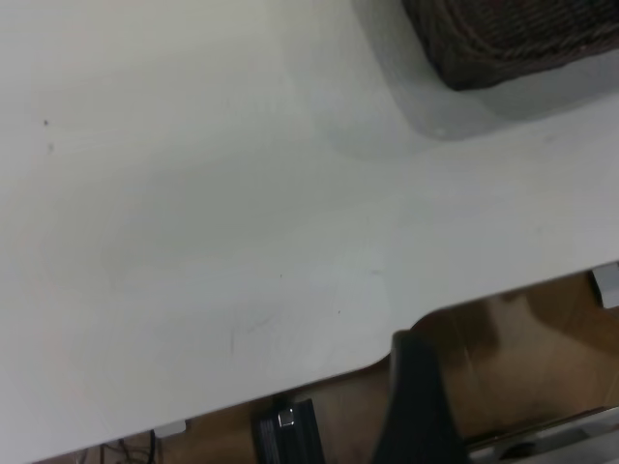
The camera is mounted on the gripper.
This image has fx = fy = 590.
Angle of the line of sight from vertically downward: 18 degrees
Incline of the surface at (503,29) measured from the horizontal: 1 degree
